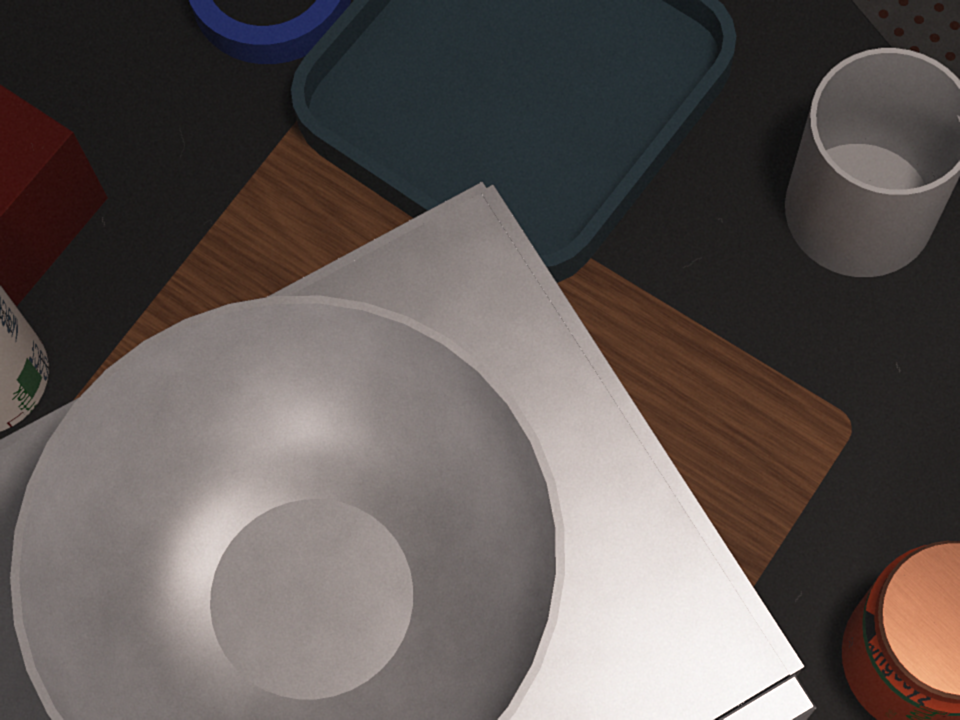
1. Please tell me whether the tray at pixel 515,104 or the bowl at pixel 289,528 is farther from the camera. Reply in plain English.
That would be the tray.
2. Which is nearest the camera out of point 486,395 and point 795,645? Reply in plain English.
The closer one is point 486,395.
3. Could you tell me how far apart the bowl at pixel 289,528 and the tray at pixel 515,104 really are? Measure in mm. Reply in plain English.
They're about 502 millimeters apart.
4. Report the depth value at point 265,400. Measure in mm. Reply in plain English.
Maybe 667 millimeters.
